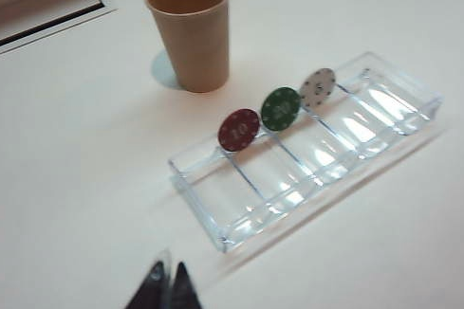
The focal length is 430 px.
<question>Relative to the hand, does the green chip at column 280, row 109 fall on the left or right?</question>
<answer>Right.</answer>
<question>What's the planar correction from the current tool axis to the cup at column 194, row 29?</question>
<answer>0.6 cm to the left; 3.3 cm down.</answer>
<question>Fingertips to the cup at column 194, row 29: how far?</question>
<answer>Approximately 26.9 cm.</answer>
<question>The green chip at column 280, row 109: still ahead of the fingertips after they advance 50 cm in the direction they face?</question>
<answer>No.</answer>
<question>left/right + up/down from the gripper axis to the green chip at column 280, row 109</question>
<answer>6.3 cm to the right; 9.0 cm down.</answer>
